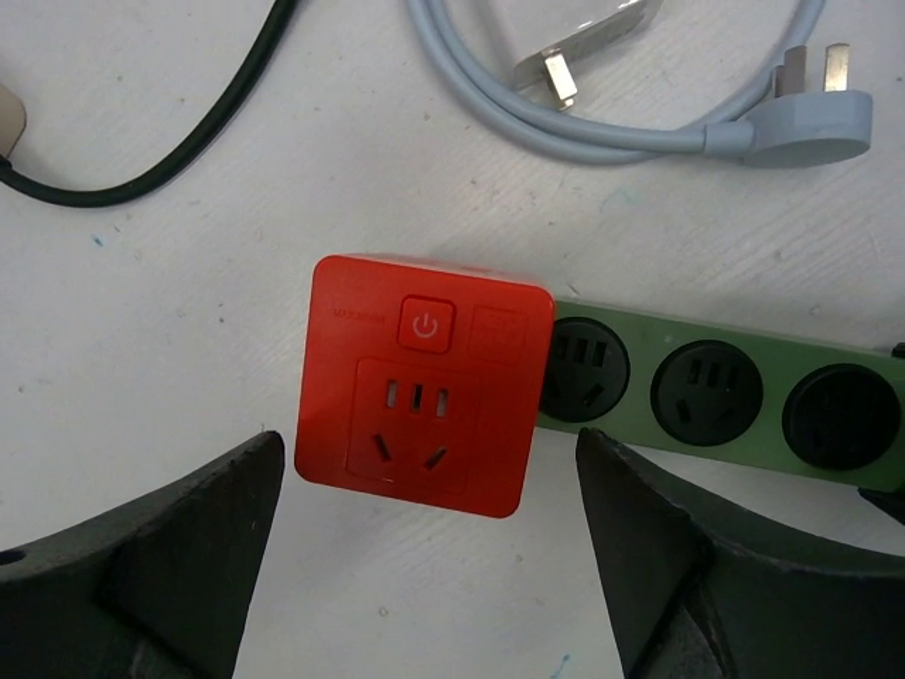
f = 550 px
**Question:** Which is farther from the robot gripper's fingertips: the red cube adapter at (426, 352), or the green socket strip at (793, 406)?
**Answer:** green socket strip

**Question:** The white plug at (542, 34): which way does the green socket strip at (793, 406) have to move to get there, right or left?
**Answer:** left

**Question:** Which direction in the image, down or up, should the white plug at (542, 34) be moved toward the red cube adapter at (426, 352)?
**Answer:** down

